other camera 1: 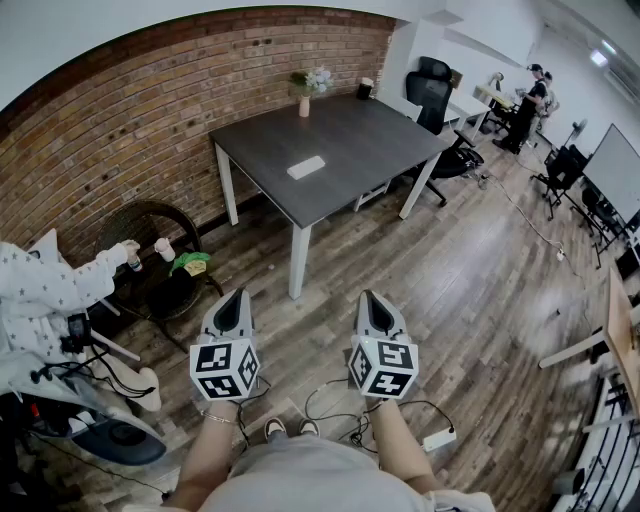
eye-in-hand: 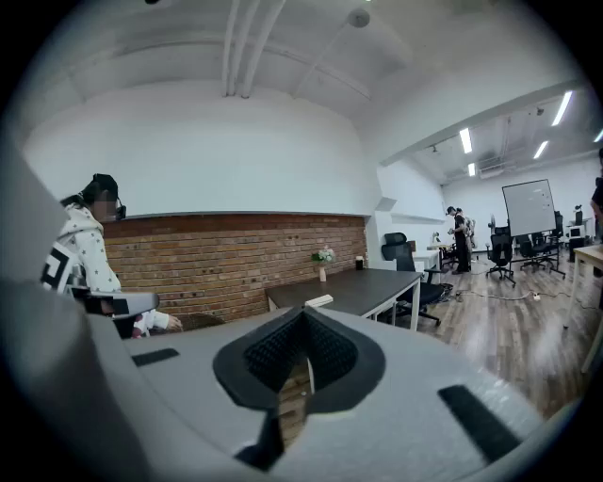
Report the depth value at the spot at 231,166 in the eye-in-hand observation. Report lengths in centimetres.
105
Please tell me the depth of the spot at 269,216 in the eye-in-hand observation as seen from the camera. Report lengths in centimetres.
130
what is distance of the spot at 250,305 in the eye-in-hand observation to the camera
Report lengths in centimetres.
113
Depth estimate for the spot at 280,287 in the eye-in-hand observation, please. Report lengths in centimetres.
120
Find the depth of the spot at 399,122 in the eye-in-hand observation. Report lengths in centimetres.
131
